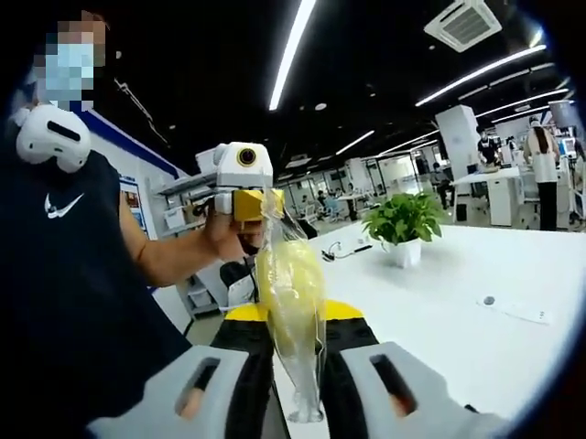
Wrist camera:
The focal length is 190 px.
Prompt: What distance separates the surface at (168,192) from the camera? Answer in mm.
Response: It's about 2306 mm away.

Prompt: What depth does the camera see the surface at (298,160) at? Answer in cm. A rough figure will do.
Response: Estimated at 538 cm.

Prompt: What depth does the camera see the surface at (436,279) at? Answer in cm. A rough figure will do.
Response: Approximately 54 cm.

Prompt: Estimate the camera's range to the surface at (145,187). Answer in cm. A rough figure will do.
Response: Somewhere near 195 cm.

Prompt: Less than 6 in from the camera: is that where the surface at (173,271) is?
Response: No

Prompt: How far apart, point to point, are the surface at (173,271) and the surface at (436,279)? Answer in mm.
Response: About 798 mm.

